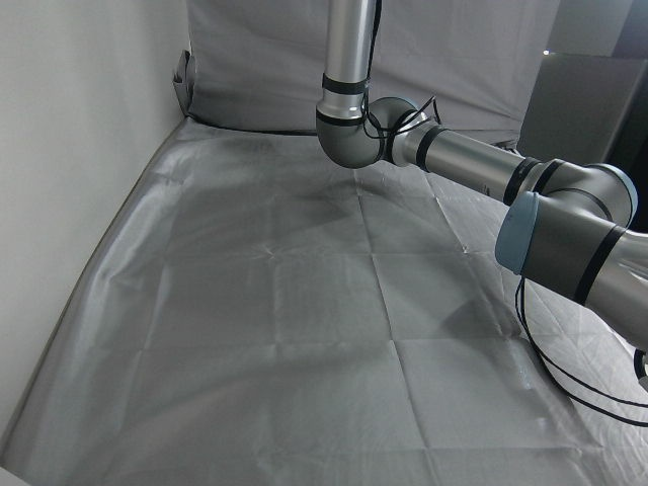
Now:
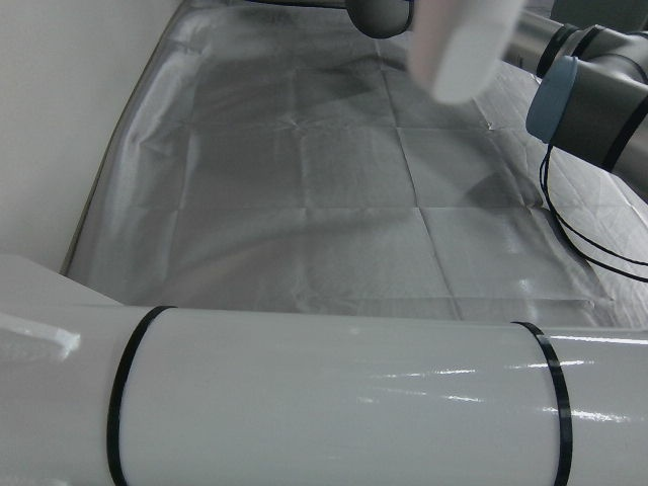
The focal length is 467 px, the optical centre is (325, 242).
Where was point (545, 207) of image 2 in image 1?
[523, 336]
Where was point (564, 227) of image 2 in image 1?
[544, 360]
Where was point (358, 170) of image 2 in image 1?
[332, 301]
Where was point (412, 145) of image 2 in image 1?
[387, 272]
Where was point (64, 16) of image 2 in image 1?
[36, 170]
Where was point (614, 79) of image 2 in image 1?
[574, 215]
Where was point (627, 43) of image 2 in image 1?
[586, 176]
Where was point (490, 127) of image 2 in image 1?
[465, 250]
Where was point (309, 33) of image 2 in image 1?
[290, 160]
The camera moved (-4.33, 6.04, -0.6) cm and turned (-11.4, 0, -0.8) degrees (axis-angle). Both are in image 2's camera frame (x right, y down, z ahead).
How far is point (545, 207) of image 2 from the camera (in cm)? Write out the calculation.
Match in image 1: (523, 336)
Lens distortion: small
With the camera's turn undone = (523, 336) rotated by (11.4, 0, 0.8) degrees = (518, 245)
Disparity in y = 245 − 207 = 38 px
Pixels from centre = 245 − 242 = 3 px
Depth = (focal length × move down − pixels from centre × move ahead) ÷ disparity = (467 × 6.04 − 3 × (-0.6)) ÷ 38 = (2820.68 − (-1.8)) ÷ 38 = 2822.48 ÷ 38 = 74.3 cm
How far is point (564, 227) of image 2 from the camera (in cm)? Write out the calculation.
Match in image 1: (544, 360)
Lens distortion: small
With the camera's turn undone = (544, 360) rotated by (11.4, 0, 0.8) degrees = (536, 268)
Disparity in y = 268 − 227 = 41 px
Pixels from centre = 268 − 242 = 26 px
Depth = (focal length × move down − pixels from centre × move ahead) ÷ disparity = (467 × 6.04 − 26 × (-0.6)) ÷ 41 = (2820.68 − (-15.6)) ÷ 41 = 2836.28 ÷ 41 = 69.2 cm
